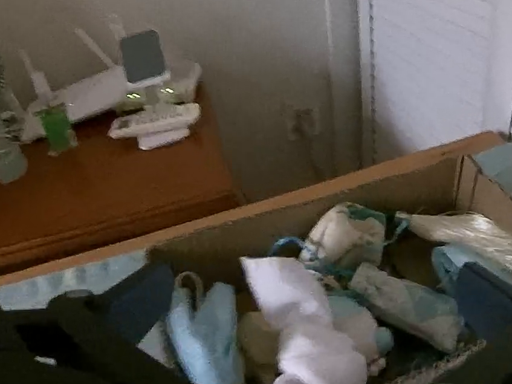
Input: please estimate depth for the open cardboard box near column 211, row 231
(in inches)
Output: 11 inches
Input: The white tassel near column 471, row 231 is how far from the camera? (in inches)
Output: 11 inches
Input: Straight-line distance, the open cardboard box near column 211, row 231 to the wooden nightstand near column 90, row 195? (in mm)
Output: 338 millimetres
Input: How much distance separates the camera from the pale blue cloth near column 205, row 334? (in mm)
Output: 189 millimetres
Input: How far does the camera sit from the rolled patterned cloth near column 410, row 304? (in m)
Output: 0.25 metres
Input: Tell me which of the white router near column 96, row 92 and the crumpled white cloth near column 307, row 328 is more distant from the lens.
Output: the white router
